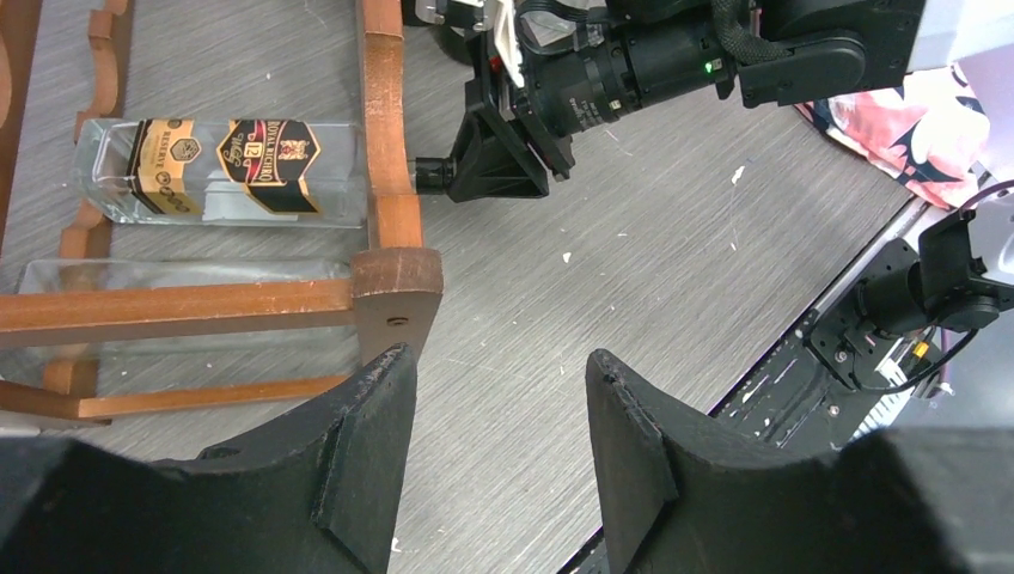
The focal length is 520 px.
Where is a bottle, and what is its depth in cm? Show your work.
Location: (188, 172)
Endpoints: (218, 223), (220, 122)
Apparent size = √((220 - 218)² + (223 - 122)²) = 101 px
Physical size ≈ 7.0 cm
Depth = focal length × physical size / apparent size = 520 × 7.0 / 101 = 36.0 cm
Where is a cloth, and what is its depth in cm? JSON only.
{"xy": [914, 126], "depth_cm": 57.3}
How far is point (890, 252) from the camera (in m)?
0.56
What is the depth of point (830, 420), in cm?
48.9
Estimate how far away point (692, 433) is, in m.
0.08
